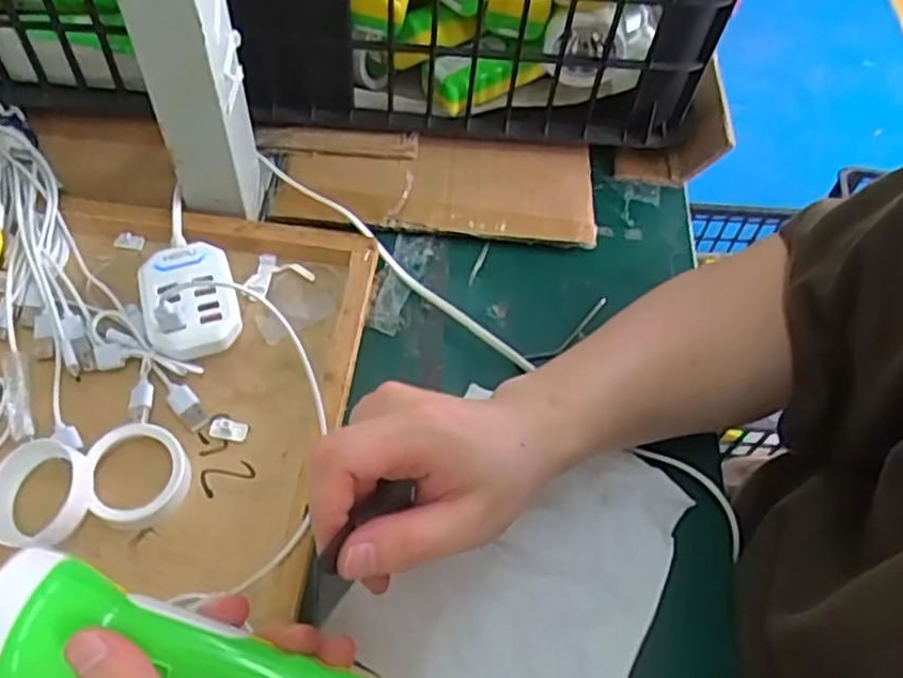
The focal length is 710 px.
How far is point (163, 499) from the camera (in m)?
0.360
